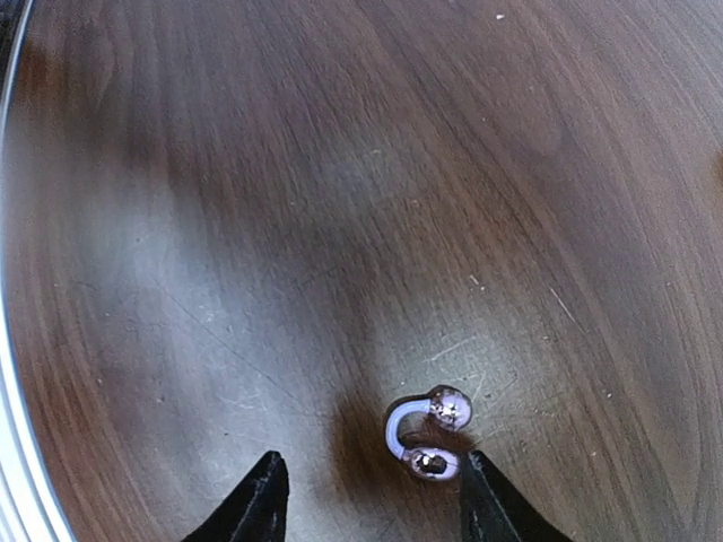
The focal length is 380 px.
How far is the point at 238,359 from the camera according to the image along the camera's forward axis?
0.418ft

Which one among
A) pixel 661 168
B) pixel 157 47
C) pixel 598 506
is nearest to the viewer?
pixel 598 506

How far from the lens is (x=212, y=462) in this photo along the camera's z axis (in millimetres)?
121

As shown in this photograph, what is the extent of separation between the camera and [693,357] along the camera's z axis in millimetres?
117

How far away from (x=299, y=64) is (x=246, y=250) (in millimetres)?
84

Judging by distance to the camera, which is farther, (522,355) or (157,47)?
(157,47)

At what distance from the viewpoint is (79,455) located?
0.123 metres

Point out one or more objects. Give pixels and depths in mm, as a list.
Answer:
- desk (282,226): 135 mm
- earbud (433,463): 117 mm

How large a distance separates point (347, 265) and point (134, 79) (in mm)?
149

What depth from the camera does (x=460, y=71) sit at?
143 millimetres

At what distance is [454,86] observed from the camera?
14.2 centimetres

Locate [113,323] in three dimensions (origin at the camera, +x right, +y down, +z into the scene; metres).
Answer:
(-0.104, 0.022, 0.132)

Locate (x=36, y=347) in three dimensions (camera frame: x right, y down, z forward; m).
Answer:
(-0.158, 0.038, 0.133)

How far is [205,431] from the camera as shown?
0.405ft

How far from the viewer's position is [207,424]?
0.124m

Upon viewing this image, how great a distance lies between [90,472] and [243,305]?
110mm

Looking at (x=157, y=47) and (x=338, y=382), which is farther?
(x=157, y=47)
